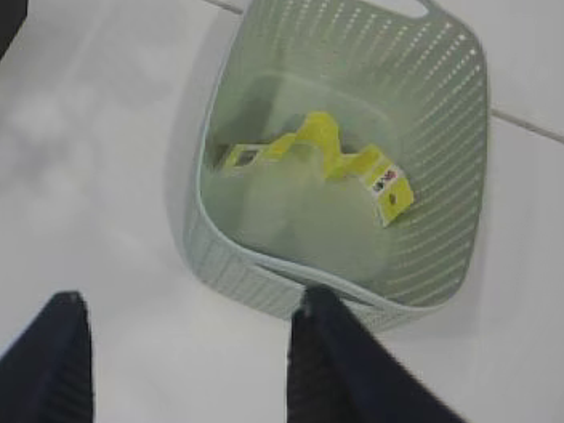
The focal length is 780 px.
Q: please estimate depth for the spot at pixel (404, 260)
Report lengths in cm.
A: 48.6 cm.
Q: please estimate depth for the spot at pixel (281, 210)
Report lengths in cm.
A: 49.8 cm.
Q: please estimate depth for the spot at pixel (250, 202)
Report lengths in cm.
A: 49.4 cm.
Q: please estimate depth for the spot at pixel (313, 128)
Report lengths in cm.
A: 49.8 cm.
Q: please estimate depth for the spot at pixel (305, 114)
Report lengths in cm.
A: 53.8 cm.
Q: please estimate depth for the spot at pixel (302, 199)
Report lengths in cm.
A: 50.6 cm.
Q: Say whether the spot at pixel (180, 236) is located less than 100 cm from the camera that shot this.
A: Yes.
Q: The spot at pixel (313, 128) to the spot at pixel (302, 199), how far? Report lengths in cm.
A: 4.6 cm.
